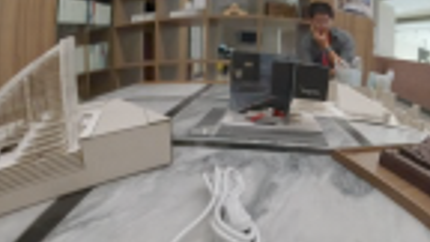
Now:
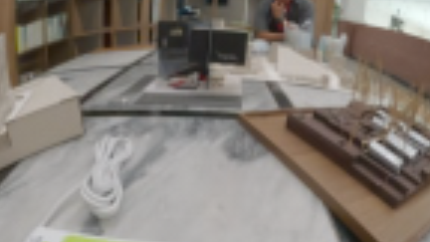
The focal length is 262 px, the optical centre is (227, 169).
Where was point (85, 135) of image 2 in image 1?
[172, 165]
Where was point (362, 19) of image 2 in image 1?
[392, 53]
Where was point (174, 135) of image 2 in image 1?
[278, 170]
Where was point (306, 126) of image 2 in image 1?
[401, 162]
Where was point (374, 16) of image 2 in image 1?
[403, 49]
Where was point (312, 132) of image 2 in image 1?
[407, 168]
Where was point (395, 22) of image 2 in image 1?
[422, 54]
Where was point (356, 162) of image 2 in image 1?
out of view
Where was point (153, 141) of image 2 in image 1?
[259, 176]
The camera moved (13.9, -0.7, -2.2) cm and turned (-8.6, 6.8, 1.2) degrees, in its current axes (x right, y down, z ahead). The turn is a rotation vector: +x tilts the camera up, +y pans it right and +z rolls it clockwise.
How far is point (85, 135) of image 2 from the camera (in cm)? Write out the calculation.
In image 1: (172, 165)
Lens distortion: too large to triangulate
Estimated depth ≈ 49.1 cm
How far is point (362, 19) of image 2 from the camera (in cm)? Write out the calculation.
In image 1: (392, 53)
Lens distortion: too large to triangulate
Estimated depth ≈ 567.8 cm
